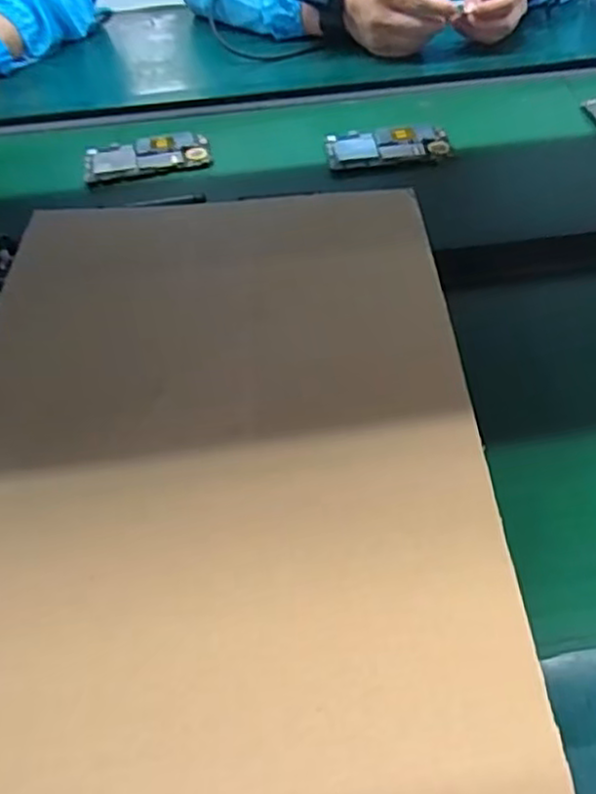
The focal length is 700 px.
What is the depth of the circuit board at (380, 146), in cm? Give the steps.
Edges: (326, 155), (449, 140)
Actual size ≈ 12.4 cm
Size in the image = √((449 − 326)² + (155 − 140)²) = 124 px
Distance = focal length × actual size / size in the image = 700 × 12.4 / 124 = 70.0 cm
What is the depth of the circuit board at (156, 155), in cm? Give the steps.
Edges: (84, 168), (209, 147)
Actual size ≈ 12.7 cm
Size in the image = √((209 − 84)² + (168 − 147)²) = 127 px
Distance = focal length × actual size / size in the image = 700 × 12.7 / 127 = 70.0 cm
